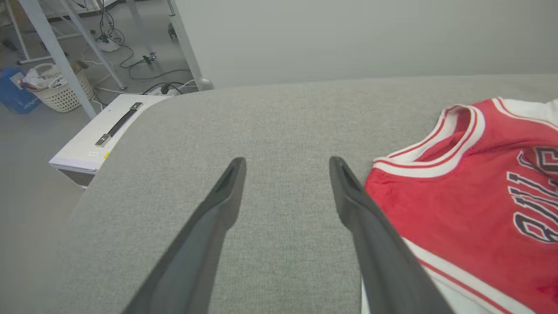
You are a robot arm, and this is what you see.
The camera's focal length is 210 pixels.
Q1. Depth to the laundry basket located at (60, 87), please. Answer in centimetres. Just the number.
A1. 93.2

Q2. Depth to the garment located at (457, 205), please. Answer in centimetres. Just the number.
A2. 20.6

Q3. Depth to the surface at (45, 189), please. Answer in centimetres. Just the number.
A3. 72.4

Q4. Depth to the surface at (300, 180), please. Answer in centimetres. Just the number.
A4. 24.3

